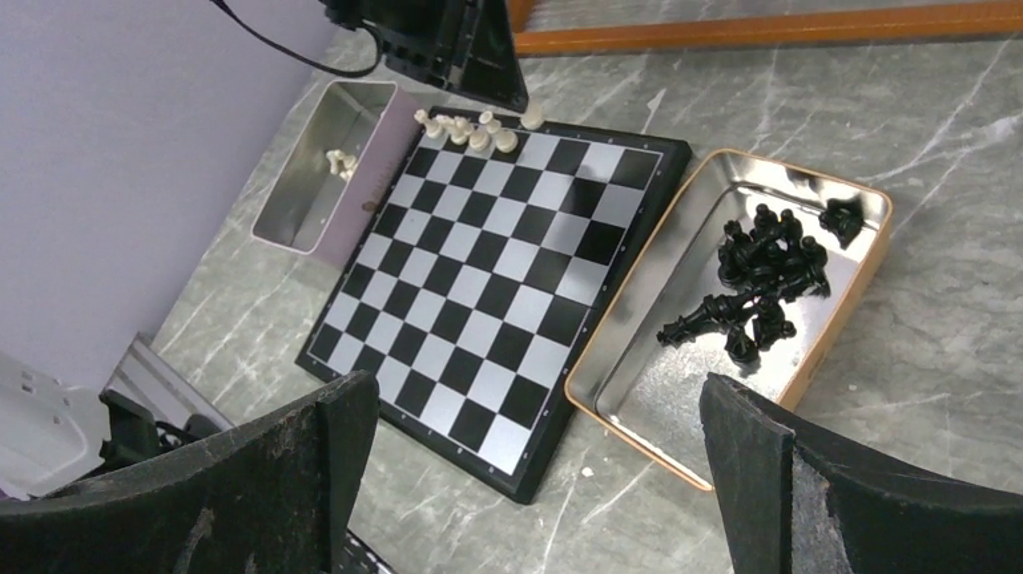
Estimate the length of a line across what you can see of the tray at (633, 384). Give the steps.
True span: about 20.3 cm
Edges: (643, 452), (813, 172)
Apparent span = sqrt((813 - 643)^2 + (452 - 172)^2) = 328 px
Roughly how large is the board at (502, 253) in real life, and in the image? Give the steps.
True span: about 28.1 cm
Edges: (411, 436), (567, 124)
Apparent span = sqrt((567 - 411)^2 + (436 - 124)^2) = 349 px
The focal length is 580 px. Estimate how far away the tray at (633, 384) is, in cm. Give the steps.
Distance = focal length * true span / apparent span = 580 * 20.3 / 328 = 35.9 cm
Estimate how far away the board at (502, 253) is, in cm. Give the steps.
Distance = focal length * true span / apparent span = 580 * 28.1 / 349 = 46.7 cm
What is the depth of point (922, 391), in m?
0.314
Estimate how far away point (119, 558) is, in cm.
6.2
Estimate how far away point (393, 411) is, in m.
0.458
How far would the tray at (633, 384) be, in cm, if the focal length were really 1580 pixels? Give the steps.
Distance = focal length * true span / apparent span = 1580 * 20.3 / 328 = 97.8 cm
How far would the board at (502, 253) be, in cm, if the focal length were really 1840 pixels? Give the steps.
Distance = focal length * true span / apparent span = 1840 * 28.1 / 349 = 148.1 cm
